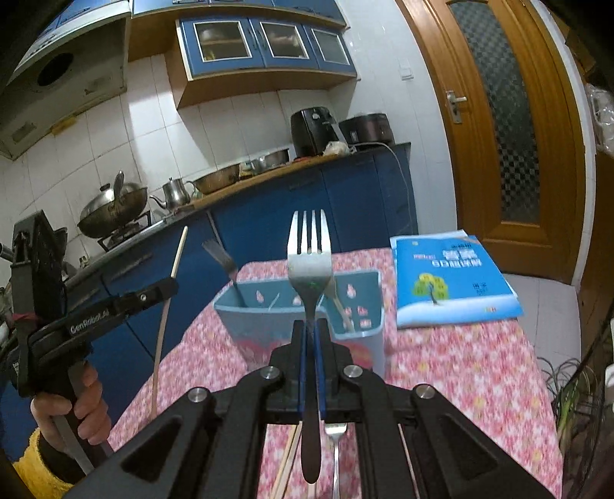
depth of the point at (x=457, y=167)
It's about 39.4 inches away.
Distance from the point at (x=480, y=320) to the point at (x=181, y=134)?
Just about 51.6 inches.
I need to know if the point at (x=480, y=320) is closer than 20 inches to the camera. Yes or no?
Yes.
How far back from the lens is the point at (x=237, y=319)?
Close to 9.7 inches.
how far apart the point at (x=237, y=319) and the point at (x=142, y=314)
Roughly 20.3 inches in a straight line.
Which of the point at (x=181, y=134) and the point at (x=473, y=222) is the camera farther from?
That's the point at (x=473, y=222).
